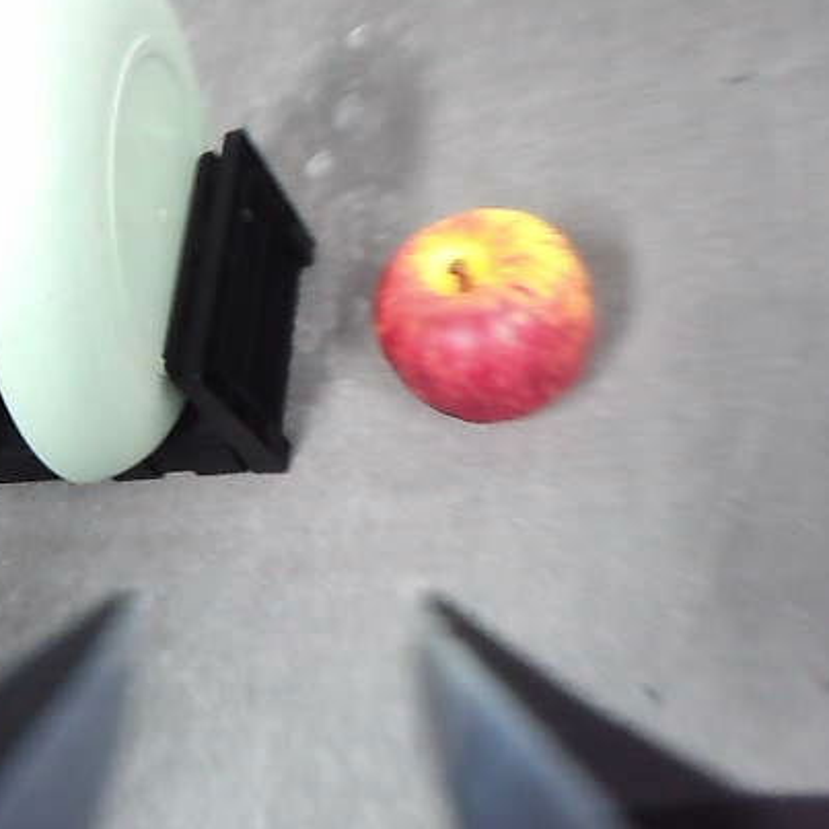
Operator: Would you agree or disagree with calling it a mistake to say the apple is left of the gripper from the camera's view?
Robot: agree
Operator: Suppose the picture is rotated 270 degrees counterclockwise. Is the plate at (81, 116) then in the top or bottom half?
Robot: top
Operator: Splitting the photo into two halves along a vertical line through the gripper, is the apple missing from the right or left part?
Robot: left
